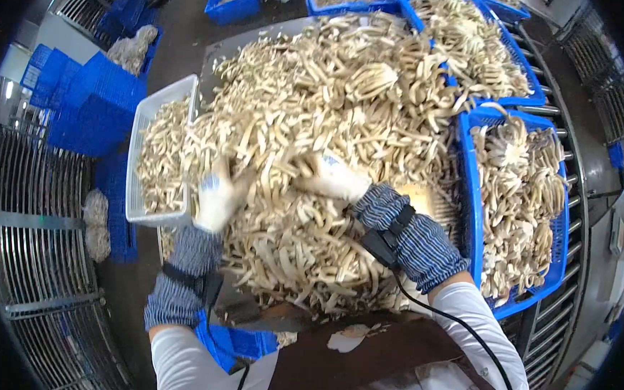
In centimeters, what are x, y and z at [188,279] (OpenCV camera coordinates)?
(-21.6, 14.8, 31.9)

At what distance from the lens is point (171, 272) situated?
0.313 m

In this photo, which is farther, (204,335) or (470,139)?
(204,335)

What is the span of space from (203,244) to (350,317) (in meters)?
0.473

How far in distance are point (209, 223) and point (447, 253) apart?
41.2 centimetres

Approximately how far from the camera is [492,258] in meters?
0.399

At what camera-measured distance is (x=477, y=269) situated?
0.385 meters

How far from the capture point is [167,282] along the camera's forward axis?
299 millimetres

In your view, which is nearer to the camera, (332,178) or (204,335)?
(332,178)

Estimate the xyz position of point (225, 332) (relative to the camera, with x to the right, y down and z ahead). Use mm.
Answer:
(-502, 796, 1016)

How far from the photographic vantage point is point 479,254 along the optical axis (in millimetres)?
389

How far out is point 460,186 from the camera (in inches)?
21.95

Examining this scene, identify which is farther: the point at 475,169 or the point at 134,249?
the point at 134,249

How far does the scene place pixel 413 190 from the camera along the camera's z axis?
1.943 feet

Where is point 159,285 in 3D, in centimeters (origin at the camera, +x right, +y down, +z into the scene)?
(-27.0, 16.1, 29.4)

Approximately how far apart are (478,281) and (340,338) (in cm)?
35.3

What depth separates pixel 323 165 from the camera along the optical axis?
40.1 cm

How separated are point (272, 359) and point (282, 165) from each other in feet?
1.294

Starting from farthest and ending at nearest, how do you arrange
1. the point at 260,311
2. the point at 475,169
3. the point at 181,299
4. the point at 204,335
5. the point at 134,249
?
the point at 134,249, the point at 204,335, the point at 260,311, the point at 475,169, the point at 181,299

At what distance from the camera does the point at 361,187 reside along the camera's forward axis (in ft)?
1.265

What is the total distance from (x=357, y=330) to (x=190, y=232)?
365 mm

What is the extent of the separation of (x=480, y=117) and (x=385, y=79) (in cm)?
28.3

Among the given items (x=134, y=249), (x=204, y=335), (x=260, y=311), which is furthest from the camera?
(x=134, y=249)
